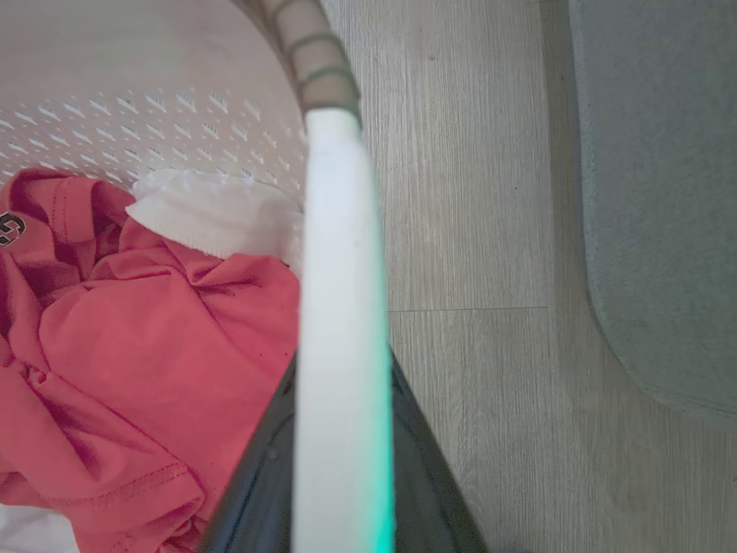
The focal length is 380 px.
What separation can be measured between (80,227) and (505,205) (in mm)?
334

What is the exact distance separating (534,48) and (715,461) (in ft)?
1.317

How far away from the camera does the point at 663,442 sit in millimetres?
331

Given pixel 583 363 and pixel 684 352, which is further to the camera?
pixel 583 363

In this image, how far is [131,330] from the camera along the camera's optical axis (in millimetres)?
159

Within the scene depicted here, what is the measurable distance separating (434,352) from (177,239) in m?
0.251

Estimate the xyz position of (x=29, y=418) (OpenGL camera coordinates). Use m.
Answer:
(-0.139, -0.059, -0.143)

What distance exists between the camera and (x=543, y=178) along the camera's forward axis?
0.364 meters

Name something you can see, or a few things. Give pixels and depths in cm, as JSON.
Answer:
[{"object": "white garment", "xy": [209, 211], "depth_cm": 17.3}]

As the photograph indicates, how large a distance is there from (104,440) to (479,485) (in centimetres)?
29.6

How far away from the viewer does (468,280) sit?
0.361 meters

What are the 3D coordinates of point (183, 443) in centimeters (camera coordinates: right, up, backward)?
(-8.0, -7.2, -15.8)

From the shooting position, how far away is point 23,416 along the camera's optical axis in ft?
0.469

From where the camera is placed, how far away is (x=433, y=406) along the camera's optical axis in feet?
1.135

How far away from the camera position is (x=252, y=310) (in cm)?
16.8

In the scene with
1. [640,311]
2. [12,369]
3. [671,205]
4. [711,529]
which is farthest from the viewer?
[711,529]

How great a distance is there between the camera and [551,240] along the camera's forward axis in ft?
1.172
